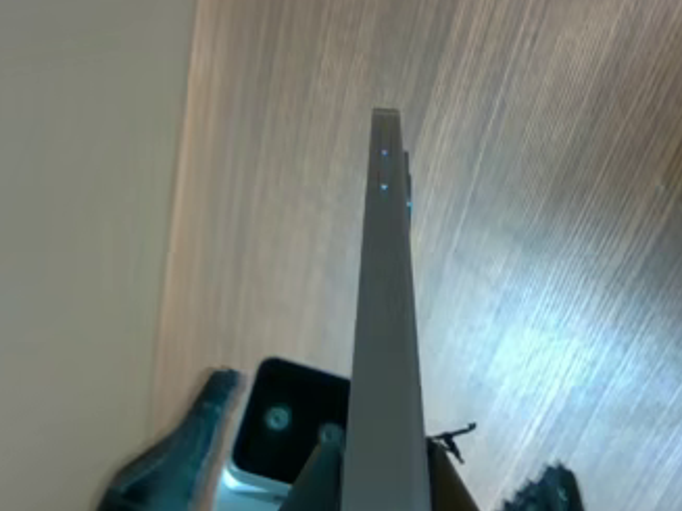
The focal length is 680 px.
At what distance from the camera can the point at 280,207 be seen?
1.745ft

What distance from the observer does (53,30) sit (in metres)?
0.465

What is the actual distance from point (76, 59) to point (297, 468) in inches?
14.90

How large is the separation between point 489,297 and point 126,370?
0.438 metres

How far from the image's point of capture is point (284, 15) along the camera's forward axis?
1.549 ft

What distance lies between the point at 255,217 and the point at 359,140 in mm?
139

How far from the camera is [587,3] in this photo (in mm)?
325

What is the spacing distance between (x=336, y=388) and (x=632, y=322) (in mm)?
193

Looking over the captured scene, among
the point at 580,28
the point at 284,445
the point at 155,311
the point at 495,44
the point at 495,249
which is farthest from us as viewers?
the point at 155,311

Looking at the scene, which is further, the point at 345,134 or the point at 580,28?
the point at 345,134

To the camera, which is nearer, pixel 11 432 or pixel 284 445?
pixel 284 445

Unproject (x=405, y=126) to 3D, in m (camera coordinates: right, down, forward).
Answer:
(0.041, -0.082, 0.424)

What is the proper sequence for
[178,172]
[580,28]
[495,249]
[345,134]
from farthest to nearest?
[178,172]
[345,134]
[495,249]
[580,28]

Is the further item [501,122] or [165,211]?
[165,211]

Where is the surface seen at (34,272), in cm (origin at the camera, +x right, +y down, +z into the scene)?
(-24.7, 1.3, 56.2)

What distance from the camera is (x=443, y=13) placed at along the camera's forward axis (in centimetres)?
38.4

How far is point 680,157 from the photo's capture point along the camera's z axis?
0.314 metres

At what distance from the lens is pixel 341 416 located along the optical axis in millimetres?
237

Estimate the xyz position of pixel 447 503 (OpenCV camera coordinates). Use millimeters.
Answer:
(12, 27, 73)

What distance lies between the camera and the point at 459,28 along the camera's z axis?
0.379 m

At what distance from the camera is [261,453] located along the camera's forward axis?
0.227m

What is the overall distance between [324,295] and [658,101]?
11.27 inches

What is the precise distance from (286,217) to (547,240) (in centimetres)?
22.0
